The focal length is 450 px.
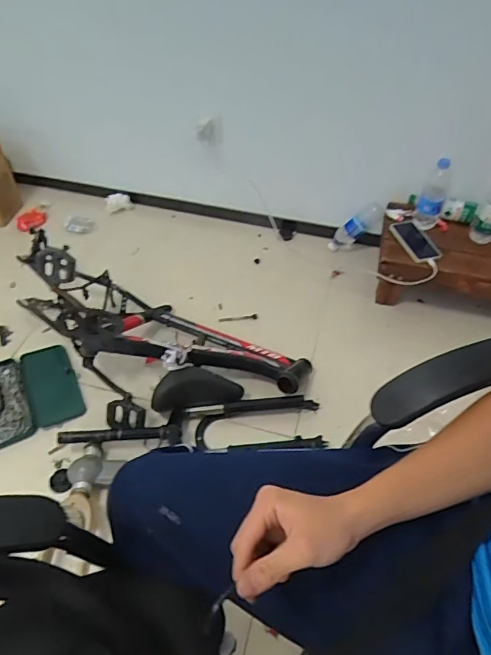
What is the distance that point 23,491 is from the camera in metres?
1.000

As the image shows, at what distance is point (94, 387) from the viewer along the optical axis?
120.1 centimetres

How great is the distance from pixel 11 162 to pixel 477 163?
150.4 centimetres

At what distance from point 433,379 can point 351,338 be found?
2.935ft

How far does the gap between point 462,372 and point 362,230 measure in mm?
1150

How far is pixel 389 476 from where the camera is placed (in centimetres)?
41.3

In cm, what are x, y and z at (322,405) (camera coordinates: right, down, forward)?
(19.5, 19.8, 115.0)

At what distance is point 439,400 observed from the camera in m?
0.431

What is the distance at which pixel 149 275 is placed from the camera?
154.8 cm

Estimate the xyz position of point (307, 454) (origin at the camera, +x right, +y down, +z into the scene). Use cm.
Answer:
(7.0, 14.3, 51.0)

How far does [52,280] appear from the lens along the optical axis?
1107 mm

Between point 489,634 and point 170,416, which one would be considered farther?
point 170,416

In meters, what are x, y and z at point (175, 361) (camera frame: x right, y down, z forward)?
(-0.169, 0.081, 1.095)

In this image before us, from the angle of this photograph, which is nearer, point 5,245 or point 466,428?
point 466,428

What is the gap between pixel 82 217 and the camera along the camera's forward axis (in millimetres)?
1579

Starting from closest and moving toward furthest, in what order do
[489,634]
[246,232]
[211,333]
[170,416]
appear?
[489,634]
[170,416]
[211,333]
[246,232]

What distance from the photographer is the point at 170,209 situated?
1.664 meters

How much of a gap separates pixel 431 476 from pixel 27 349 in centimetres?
116.7

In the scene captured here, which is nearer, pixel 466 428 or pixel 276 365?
pixel 466 428

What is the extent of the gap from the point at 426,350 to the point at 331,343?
0.886 ft

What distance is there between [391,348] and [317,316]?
236 mm

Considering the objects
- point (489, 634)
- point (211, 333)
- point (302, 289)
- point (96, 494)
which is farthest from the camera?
point (302, 289)

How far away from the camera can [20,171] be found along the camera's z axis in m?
1.634
